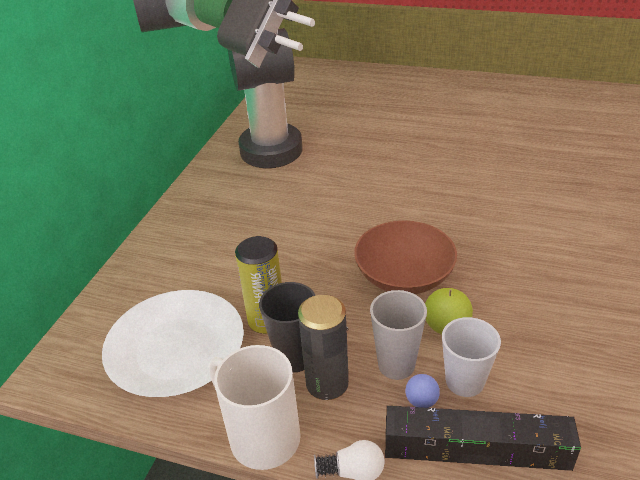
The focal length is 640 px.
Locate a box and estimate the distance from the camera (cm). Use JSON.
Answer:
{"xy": [482, 437], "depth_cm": 67.2}

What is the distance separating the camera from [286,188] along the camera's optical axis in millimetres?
1124

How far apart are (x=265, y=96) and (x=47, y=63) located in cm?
34.9

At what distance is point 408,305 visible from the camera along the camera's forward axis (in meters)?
0.775

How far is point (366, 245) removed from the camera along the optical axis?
0.948 meters

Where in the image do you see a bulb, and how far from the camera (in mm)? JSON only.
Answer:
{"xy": [352, 462], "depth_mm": 670}

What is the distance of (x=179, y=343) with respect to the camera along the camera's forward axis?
0.853m

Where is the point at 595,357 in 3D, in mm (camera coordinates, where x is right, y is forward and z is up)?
(346, 802, -148)

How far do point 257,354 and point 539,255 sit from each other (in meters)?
0.481

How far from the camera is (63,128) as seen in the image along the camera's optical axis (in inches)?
40.54

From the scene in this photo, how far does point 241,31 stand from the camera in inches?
28.63

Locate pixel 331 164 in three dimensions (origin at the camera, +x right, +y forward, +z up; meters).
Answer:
(0.021, 1.176, 0.139)

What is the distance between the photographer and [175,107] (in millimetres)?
1355

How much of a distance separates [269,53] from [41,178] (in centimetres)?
41.6

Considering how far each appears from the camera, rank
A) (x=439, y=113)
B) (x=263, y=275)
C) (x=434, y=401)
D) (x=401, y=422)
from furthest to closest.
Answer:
(x=439, y=113), (x=263, y=275), (x=434, y=401), (x=401, y=422)

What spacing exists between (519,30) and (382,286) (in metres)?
0.779

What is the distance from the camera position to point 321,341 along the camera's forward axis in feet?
2.303

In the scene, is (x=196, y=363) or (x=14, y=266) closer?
(x=196, y=363)

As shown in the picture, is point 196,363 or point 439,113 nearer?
point 196,363
